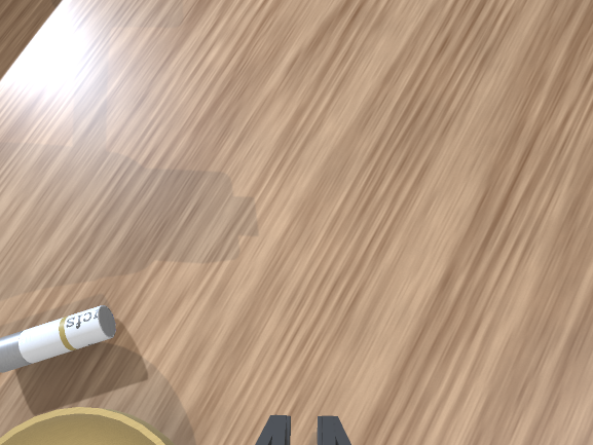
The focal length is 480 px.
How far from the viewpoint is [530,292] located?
278 millimetres

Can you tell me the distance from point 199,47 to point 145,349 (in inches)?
8.59

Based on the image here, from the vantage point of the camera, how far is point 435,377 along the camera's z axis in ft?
0.889

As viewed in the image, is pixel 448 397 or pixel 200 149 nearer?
pixel 448 397

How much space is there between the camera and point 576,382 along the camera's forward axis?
261 millimetres

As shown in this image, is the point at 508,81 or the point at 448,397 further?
the point at 508,81

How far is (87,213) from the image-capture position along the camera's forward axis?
1.081ft

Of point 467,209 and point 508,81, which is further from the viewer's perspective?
point 508,81

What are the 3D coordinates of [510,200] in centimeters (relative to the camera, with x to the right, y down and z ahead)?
(13.3, -1.3, 29.5)

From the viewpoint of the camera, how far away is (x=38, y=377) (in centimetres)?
30.0

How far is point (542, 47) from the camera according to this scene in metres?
0.323

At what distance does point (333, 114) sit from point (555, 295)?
17.9 cm

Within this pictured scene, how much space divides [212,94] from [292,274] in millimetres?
145

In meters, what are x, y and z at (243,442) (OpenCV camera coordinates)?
(-0.031, 0.126, 0.274)

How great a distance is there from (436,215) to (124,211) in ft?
0.675

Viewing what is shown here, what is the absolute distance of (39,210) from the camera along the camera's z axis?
1.099 feet

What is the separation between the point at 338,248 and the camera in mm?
300
